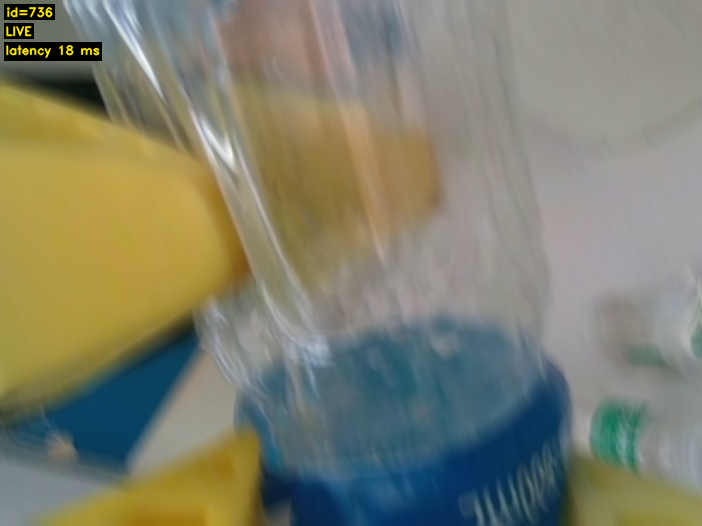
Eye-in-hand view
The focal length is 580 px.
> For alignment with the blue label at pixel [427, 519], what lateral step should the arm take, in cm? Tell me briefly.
From here, 0.1 centimeters right.
